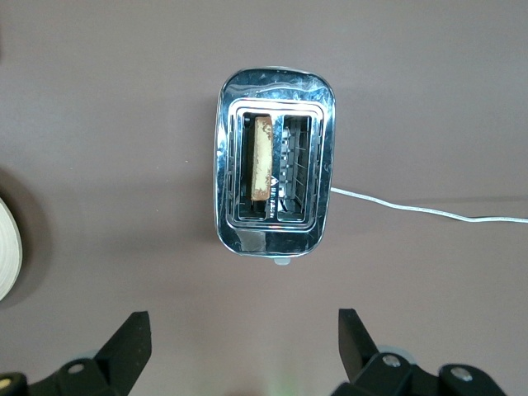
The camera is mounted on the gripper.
Relative to where the hand is now, is the toaster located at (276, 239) left or right? Answer: From what I can see, right.
What lateral correction lines the TCP up with the toast? [centimeters] Round it. Answer: 1cm right.
How far ahead, along the approach direction, is the toaster from the gripper fingers? [centimeters] Round it. Answer: Close to 27cm.
how much further does the gripper need to advance to be level with the toast
[centimeters] Round it. Answer: Around 23cm forward.
